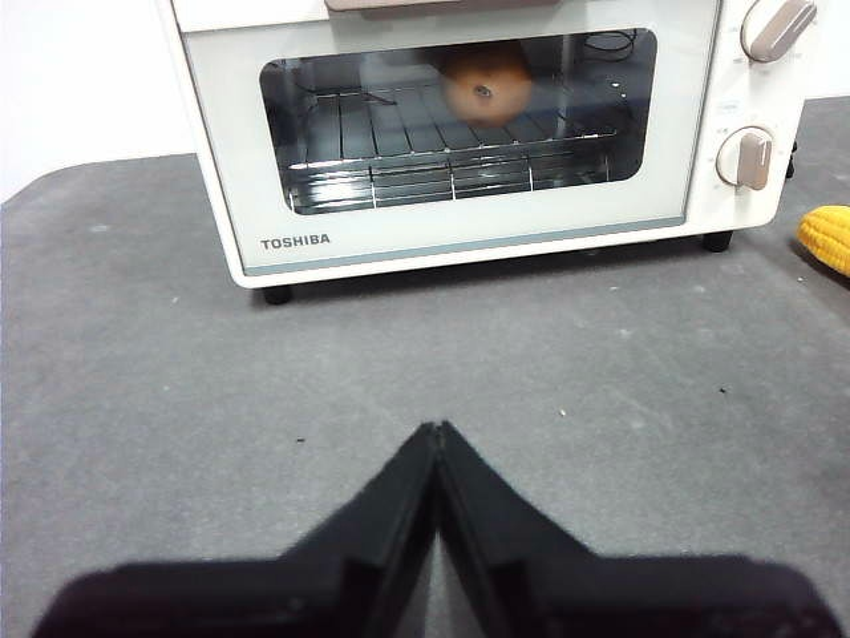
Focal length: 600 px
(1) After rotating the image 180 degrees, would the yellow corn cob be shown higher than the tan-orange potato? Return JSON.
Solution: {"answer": "yes"}
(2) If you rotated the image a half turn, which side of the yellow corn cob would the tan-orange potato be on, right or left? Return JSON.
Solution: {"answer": "right"}
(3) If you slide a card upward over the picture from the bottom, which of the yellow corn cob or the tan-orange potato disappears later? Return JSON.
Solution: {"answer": "the tan-orange potato"}
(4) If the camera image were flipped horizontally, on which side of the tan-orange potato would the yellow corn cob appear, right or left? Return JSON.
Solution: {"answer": "left"}
